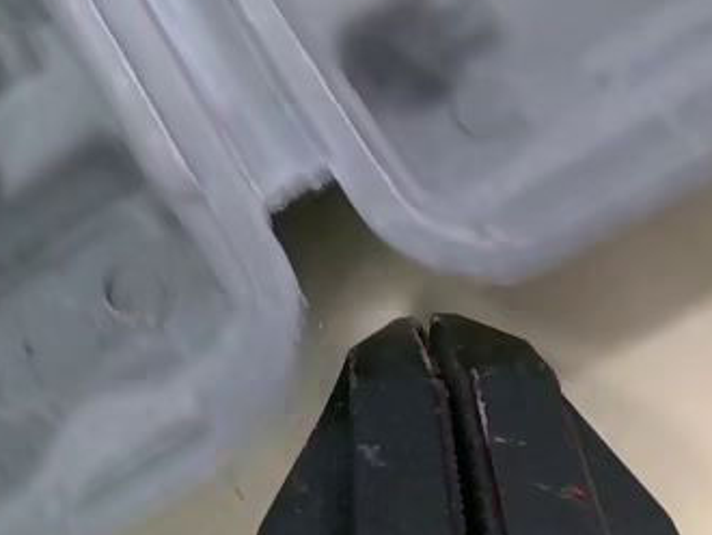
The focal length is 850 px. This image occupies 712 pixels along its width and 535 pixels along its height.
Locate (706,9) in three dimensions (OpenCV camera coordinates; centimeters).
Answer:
(3.8, -2.8, 9.0)

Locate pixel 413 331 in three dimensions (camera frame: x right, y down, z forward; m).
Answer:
(0.006, 0.007, 0.094)

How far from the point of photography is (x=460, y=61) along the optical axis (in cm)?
9.5

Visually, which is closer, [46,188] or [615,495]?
[615,495]

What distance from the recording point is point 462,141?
0.296ft

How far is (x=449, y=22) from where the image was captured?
95mm

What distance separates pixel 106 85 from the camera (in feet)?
0.277

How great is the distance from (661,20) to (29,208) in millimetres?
73

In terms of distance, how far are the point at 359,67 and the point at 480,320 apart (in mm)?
30

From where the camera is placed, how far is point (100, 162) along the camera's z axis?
0.306ft

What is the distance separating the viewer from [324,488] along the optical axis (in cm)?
6.8

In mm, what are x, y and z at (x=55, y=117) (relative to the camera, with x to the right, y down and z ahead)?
(-33, -16, 92)

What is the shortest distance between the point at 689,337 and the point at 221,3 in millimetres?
61

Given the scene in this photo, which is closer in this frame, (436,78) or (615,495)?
(615,495)

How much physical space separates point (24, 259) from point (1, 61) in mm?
22

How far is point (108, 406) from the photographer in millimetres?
83

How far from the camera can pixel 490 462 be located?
6.7 centimetres

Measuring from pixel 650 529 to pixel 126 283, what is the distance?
0.195ft

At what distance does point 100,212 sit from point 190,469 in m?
0.031

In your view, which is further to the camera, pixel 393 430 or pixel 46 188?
pixel 46 188

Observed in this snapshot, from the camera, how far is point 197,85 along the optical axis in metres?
0.084
